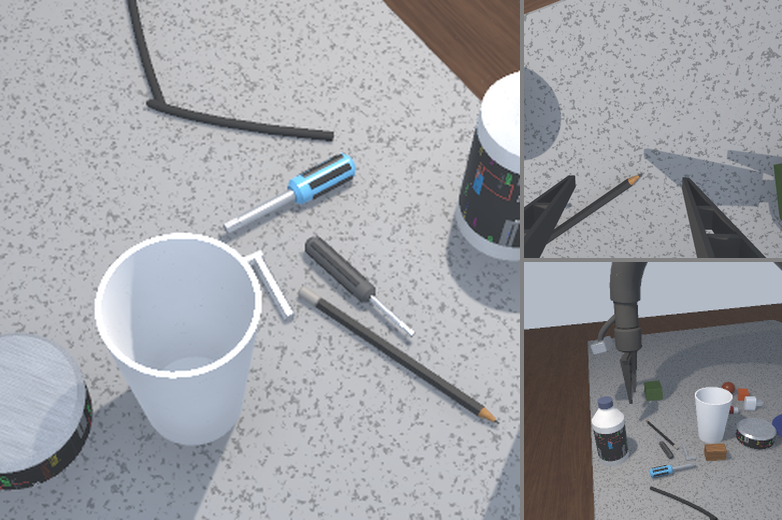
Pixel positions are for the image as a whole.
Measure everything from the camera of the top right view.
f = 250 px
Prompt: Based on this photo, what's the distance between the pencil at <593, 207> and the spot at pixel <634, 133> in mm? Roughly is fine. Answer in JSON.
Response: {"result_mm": 73}

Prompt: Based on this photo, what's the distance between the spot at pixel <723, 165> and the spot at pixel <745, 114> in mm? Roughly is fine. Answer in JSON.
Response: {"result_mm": 46}

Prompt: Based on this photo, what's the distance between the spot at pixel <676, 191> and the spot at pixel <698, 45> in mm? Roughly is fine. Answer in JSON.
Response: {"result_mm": 120}

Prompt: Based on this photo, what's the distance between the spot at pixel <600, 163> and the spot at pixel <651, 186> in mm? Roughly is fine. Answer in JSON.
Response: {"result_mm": 47}

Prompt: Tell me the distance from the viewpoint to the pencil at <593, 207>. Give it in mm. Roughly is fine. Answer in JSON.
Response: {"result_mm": 216}

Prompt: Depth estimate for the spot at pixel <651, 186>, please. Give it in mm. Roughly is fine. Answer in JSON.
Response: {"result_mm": 219}

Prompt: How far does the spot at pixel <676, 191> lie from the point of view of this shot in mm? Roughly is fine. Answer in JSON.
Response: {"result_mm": 220}

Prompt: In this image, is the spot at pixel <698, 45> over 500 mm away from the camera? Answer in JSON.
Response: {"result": false}

